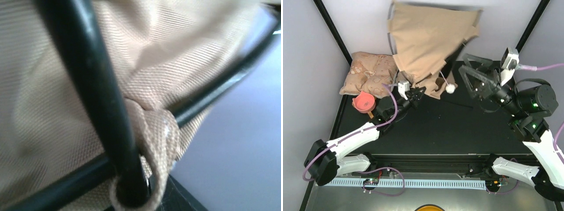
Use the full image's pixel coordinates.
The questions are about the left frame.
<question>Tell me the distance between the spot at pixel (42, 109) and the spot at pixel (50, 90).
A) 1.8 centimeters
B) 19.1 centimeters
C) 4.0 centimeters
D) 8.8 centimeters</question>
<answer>A)</answer>
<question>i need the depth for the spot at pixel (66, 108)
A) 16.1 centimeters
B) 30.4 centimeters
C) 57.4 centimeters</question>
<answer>A)</answer>
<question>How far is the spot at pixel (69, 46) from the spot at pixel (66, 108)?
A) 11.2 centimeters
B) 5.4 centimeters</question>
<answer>A)</answer>
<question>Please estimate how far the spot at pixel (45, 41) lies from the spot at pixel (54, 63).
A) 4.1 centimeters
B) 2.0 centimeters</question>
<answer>B)</answer>
